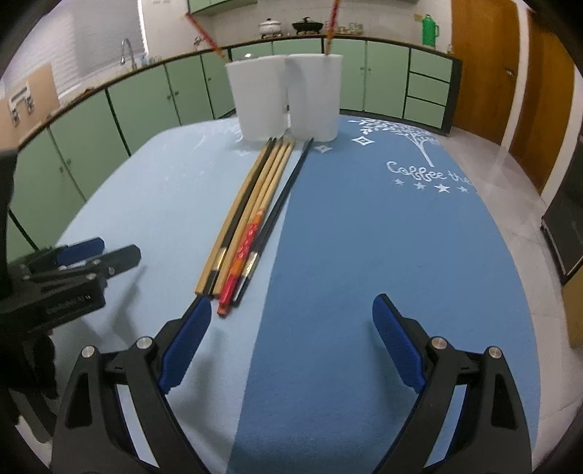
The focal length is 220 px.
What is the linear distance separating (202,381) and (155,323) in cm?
5.7

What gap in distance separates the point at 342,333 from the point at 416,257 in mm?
84

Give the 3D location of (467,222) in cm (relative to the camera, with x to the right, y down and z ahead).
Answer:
(17.5, -1.6, 17.3)

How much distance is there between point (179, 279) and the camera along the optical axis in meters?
0.15

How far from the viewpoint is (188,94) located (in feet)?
4.49

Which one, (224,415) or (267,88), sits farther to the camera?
(267,88)

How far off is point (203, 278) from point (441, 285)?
17.3cm

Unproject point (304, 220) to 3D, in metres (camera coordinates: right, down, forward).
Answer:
(0.010, -0.015, 0.187)

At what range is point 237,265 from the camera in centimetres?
15.1

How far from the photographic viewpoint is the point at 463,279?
0.441 feet

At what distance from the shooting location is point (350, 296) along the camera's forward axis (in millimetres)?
138

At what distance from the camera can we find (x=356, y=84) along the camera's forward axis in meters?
1.54

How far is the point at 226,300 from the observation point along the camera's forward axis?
0.13 metres

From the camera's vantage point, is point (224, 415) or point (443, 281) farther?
point (443, 281)

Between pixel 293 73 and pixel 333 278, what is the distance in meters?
0.24

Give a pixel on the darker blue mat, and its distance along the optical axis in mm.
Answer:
(383, 255), 157 mm

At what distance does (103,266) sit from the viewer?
0.11 metres

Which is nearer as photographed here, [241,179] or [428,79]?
[241,179]
